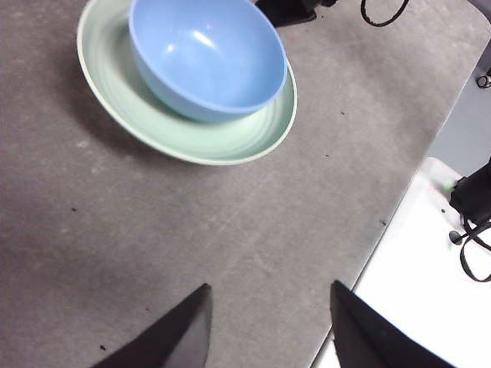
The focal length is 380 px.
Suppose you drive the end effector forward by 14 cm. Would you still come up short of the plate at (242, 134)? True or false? true
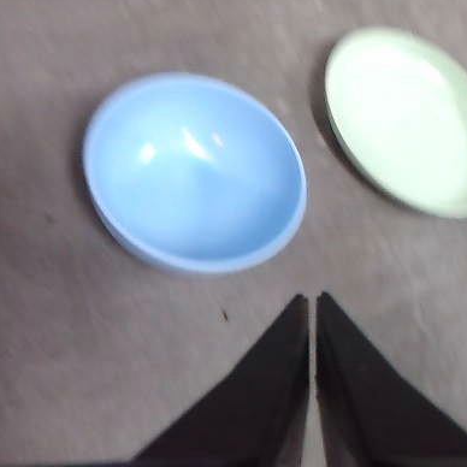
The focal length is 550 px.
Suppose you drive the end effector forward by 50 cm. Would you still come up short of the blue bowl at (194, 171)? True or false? false
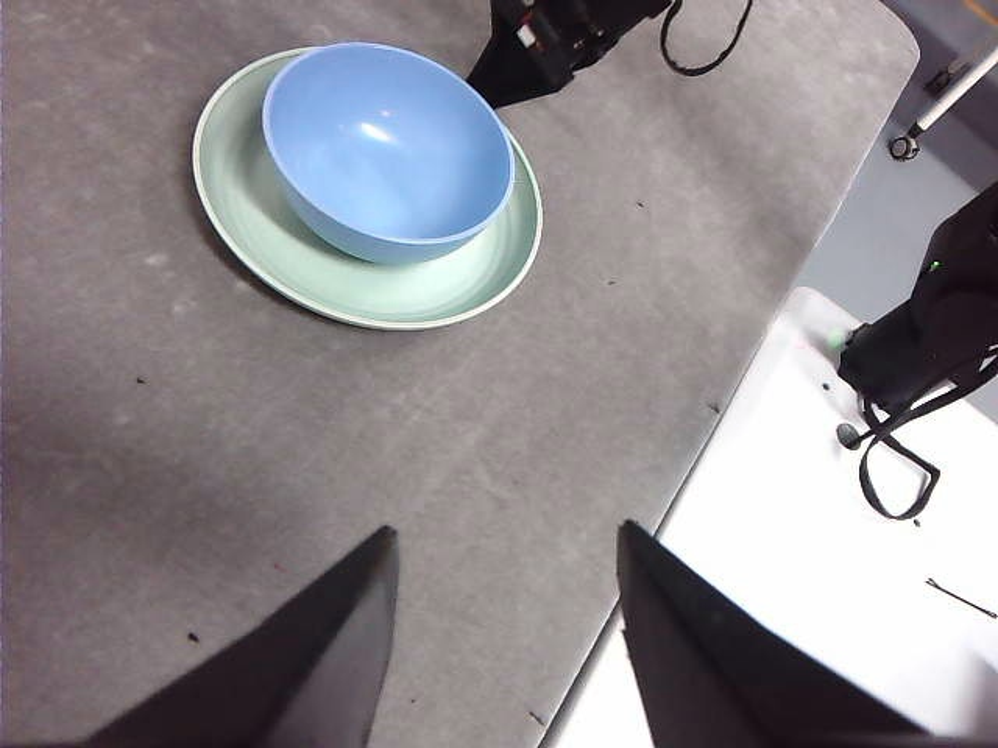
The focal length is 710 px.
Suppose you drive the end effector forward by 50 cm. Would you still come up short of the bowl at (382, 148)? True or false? false
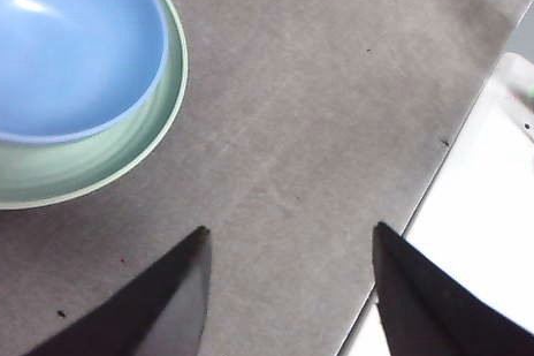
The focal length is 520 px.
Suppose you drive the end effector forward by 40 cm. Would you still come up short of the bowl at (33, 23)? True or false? false
